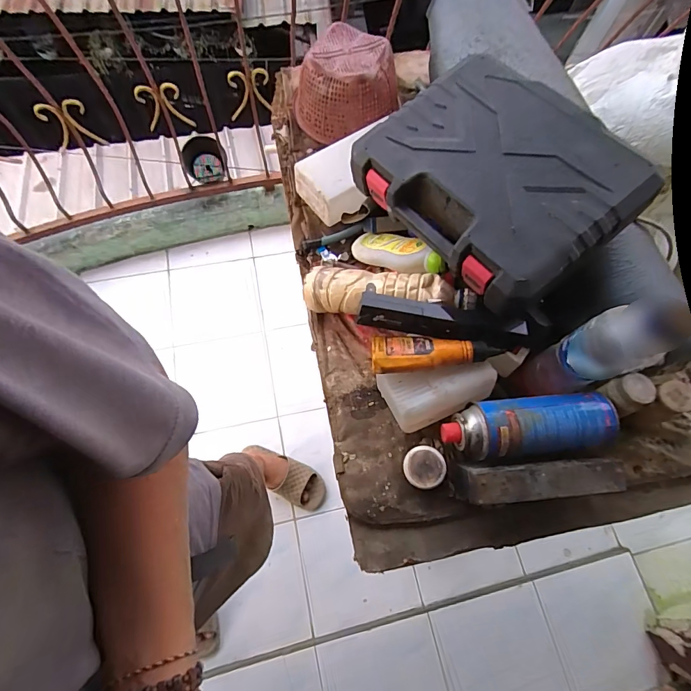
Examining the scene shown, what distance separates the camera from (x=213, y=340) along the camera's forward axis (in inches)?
52.87

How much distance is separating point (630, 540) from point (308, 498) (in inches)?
37.98

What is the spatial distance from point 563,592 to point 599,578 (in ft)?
0.361

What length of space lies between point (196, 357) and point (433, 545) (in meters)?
1.053

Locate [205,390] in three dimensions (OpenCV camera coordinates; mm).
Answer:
(-450, 144, 1283)

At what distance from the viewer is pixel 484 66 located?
0.534 m

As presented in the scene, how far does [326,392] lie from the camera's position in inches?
20.95

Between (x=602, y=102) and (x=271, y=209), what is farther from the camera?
(x=271, y=209)

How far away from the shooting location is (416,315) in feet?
1.518

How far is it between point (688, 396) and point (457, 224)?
336 mm

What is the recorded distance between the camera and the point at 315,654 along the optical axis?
1.028 m

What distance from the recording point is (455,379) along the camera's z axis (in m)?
0.471

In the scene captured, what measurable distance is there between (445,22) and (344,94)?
212 millimetres

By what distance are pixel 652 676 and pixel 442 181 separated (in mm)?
1373

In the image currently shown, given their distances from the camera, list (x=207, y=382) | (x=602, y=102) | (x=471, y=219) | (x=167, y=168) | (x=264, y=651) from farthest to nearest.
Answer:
(x=167, y=168) → (x=207, y=382) → (x=264, y=651) → (x=602, y=102) → (x=471, y=219)

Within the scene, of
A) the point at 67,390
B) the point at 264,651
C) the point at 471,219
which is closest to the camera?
the point at 67,390

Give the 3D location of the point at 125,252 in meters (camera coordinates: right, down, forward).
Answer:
(-0.777, -0.329, 1.414)

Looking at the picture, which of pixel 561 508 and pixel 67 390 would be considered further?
pixel 561 508

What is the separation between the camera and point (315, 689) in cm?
100.3

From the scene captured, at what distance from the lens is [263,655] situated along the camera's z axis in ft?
3.370

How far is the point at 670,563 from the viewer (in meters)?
1.179

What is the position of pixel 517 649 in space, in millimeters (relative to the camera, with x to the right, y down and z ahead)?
(442, 782, 1028)

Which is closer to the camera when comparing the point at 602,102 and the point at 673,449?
the point at 673,449
